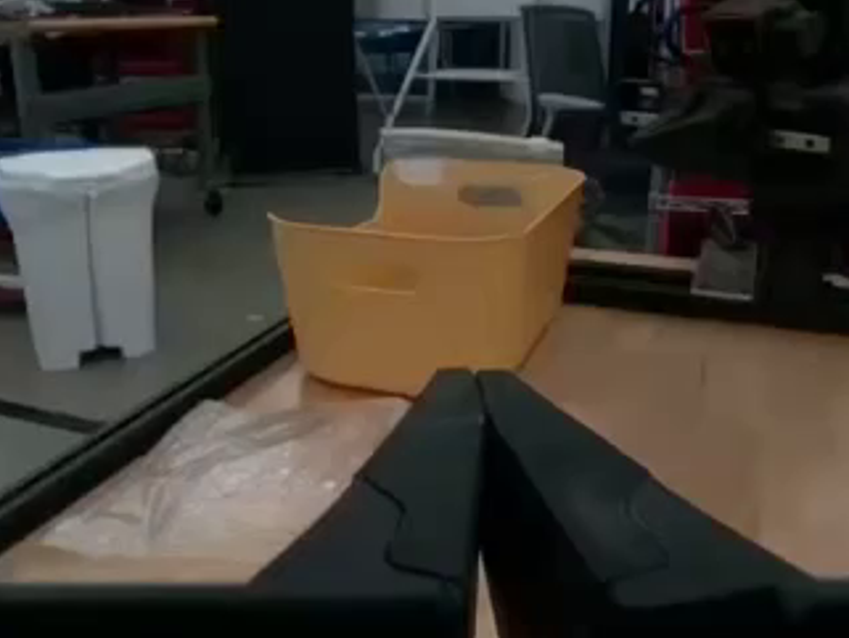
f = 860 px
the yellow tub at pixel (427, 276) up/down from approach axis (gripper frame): 5.4 inches down.
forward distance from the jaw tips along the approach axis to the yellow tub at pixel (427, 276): 16.0 inches.
